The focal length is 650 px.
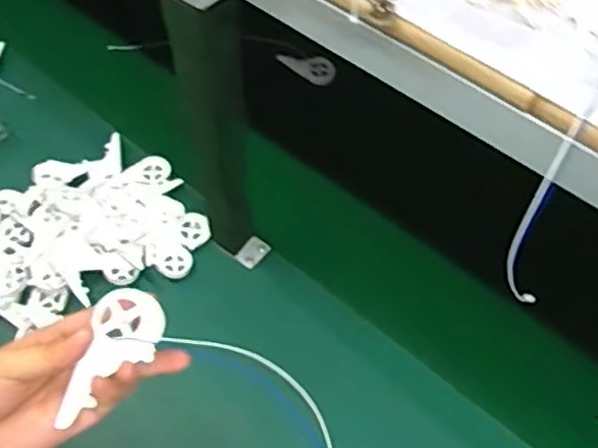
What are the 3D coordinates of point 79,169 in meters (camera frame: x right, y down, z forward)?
(-0.303, -0.075, 0.883)

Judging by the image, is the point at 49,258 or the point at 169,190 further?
the point at 169,190

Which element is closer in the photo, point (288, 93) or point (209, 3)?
point (209, 3)

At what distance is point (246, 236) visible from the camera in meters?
0.854

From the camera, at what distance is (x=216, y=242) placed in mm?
844

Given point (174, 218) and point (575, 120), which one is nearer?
point (575, 120)

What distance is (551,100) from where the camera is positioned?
392 millimetres

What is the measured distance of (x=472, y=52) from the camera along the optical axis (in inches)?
16.13

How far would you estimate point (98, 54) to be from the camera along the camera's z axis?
105.9cm

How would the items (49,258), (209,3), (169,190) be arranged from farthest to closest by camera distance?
(169,190) → (49,258) → (209,3)

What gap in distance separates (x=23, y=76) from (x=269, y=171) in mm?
438

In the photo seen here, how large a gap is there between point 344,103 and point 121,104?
1.206 feet

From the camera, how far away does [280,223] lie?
86.1 cm

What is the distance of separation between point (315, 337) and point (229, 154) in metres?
0.258

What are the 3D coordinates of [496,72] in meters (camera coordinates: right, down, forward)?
(0.121, -0.093, 0.406)

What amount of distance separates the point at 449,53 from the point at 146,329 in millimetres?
266

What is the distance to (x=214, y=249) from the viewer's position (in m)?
0.839

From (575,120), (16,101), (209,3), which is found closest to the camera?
(575,120)

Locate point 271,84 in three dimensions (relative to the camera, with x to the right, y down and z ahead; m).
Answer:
(-0.044, -0.221, 1.023)

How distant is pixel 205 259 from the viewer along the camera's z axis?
835mm

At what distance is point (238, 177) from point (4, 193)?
317 mm

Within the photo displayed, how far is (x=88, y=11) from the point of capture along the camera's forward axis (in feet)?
6.040

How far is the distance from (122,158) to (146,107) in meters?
0.197
